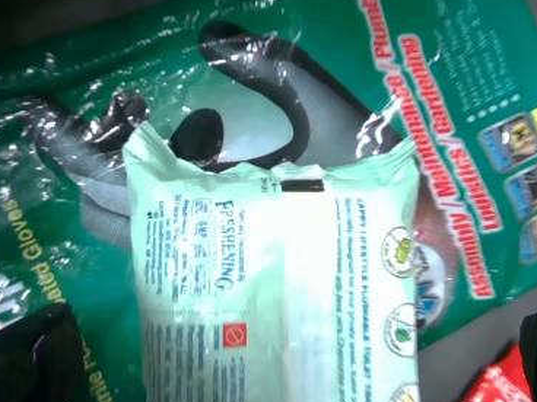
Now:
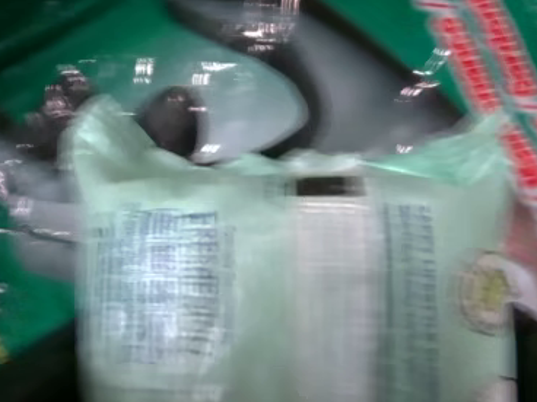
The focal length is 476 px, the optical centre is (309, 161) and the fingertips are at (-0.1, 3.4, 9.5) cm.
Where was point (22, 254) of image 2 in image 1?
[86, 220]
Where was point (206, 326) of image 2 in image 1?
[228, 271]
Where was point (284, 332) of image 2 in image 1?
[277, 275]
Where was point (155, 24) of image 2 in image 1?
[193, 61]
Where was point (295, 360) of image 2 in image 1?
[284, 292]
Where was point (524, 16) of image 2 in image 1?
[443, 79]
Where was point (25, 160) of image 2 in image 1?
[89, 152]
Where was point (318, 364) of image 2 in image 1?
[298, 295]
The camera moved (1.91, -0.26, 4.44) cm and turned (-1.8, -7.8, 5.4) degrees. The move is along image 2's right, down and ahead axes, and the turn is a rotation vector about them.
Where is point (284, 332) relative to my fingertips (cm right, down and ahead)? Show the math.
Match in image 1: (277, 275)
Lens distortion: small
Corrected for the turn = (277, 275) rotated by (1.8, 7.8, -5.4) degrees = (352, 259)
Shift in y = 259 − 332 = -73 px
Pixels from centre = 259 − 161 = 98 px
Depth = (focal length × move down − pixels from centre × move ahead) ÷ shift = (476 × (-0.26) − 98 × 4.44) ÷ (-73) = (-123.76 − 435.12) ÷ (-73) = -558.88 ÷ (-73) = 7.7 cm
Right of the camera = (x − centre x) × depth ÷ focal length = (284 − 309) × 7.7 ÷ 476 = -0.4 cm
Down from the camera = (y − centre y) × depth ÷ focal length = (332 − 161) × 7.7 ÷ 476 = 2.8 cm
From the fingertips = (right, down, depth) − fingertips = (-0.4, 2.8, 7.7) − (-0.1, 3.4, 9.5) = (-0.3, -0.6, -1.8) cm
Between the fingers? maybe
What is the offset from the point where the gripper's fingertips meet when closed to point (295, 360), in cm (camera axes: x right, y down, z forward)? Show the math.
Match in image 1: (284, 292)
Lens distortion: small
Corrected for the turn = (284, 292) rotated by (1.8, 7.8, -5.4) degrees = (360, 275)
Shift in y = 275 − 360 = -85 px
Pixels from centre = 275 − 161 = 114 px
Depth = (focal length × move down − pixels from centre × move ahead) ÷ shift = (476 × (-0.26) − 114 × 4.44) ÷ (-85) = (-123.76 − 506.16) ÷ (-85) = -629.92 ÷ (-85) = 7.4 cm
Right of the camera = (x − centre x) × depth ÷ focal length = (295 − 309) × 7.4 ÷ 476 = -0.2 cm
Down from the camera = (y − centre y) × depth ÷ focal length = (360 − 161) × 7.4 ÷ 476 = 3.1 cm
From the fingertips = (right, down, depth) − fingertips = (-0.2, 3.1, 7.4) − (-0.1, 3.4, 9.5) = (-0.1, -0.3, -2.1) cm
Between the fingers? maybe
